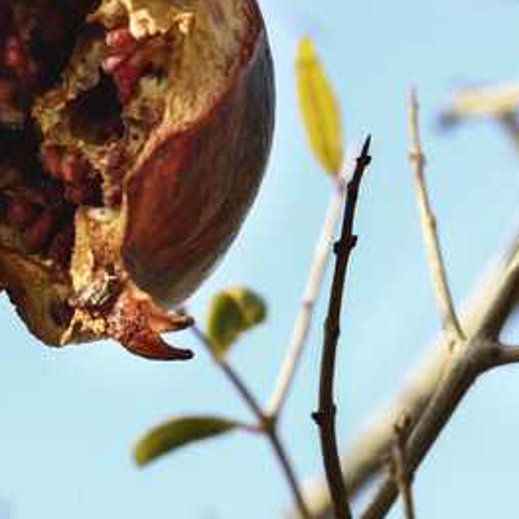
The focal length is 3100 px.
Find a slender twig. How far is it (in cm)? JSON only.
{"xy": [334, 346], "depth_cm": 36.4}
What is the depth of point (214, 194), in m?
0.383
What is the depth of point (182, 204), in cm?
38.0
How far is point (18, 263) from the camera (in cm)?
43.0
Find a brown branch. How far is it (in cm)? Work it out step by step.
Location: (431, 227)
Edges: (411, 89), (452, 342)
Apparent span = √((452 − 411)² + (342 − 89)²) = 256 px
Actual span ≈ 3.4 cm
Distance from the camera = focal length × actual span / apparent span = 3100 × 3.4 / 256 = 41.2 cm
